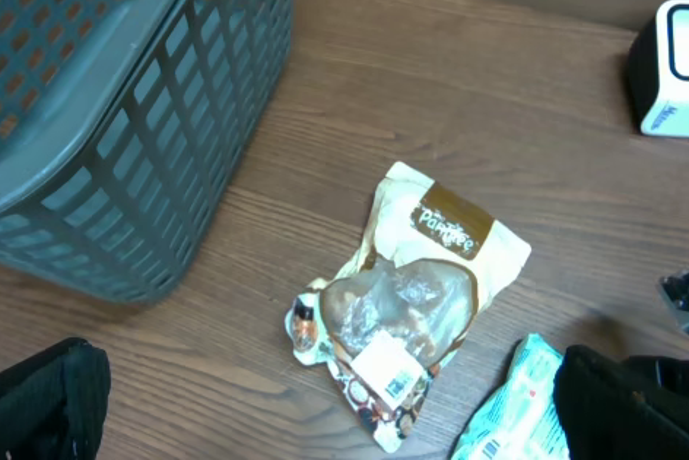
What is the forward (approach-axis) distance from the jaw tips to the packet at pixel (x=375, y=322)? Approx. 23.2 cm.
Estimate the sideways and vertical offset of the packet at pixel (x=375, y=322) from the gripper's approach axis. Right: 3.9 cm, then down: 18.8 cm.
